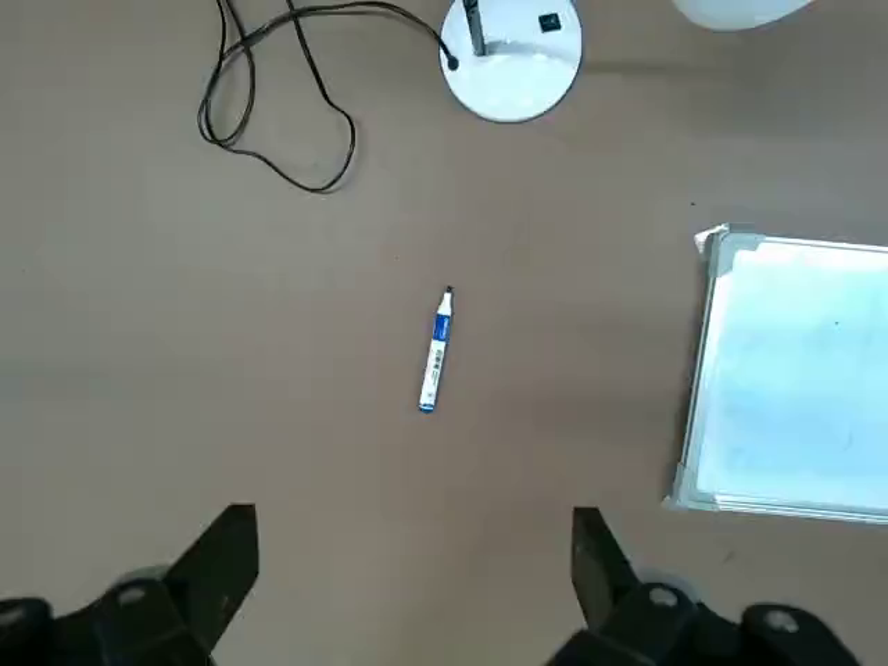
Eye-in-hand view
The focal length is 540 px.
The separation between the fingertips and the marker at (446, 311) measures 41.8 centimetres.
